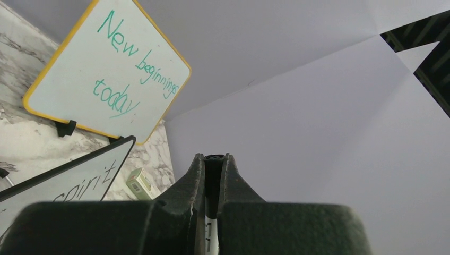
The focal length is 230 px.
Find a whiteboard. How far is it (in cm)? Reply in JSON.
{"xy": [108, 84], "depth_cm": 49.0}
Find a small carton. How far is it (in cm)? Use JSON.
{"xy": [146, 191], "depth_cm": 61.3}
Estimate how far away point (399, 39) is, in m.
2.62
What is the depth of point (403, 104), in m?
0.77
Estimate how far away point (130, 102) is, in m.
0.57
